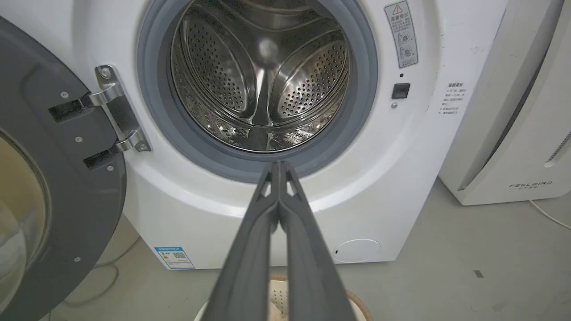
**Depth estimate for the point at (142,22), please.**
26.0 centimetres

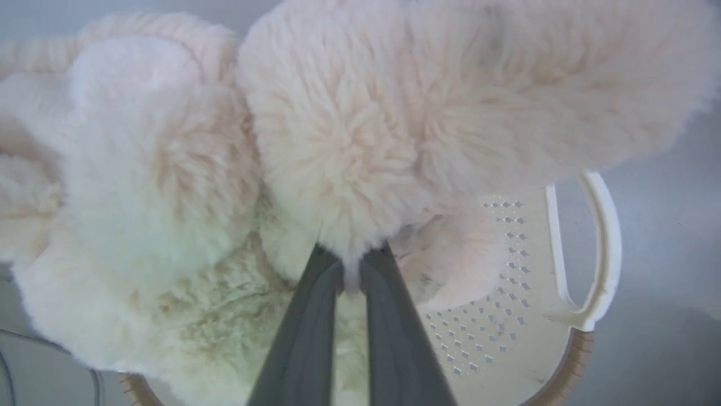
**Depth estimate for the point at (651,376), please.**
28.7 centimetres

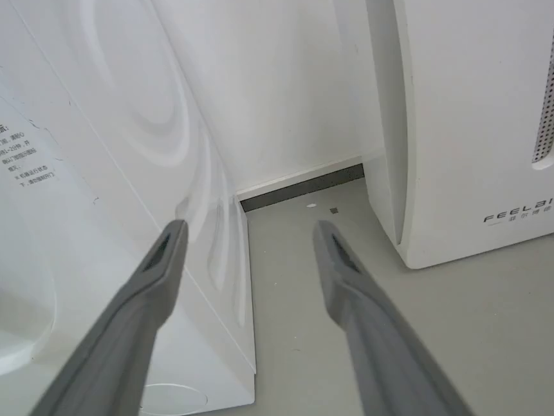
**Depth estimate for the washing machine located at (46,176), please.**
21.5 centimetres

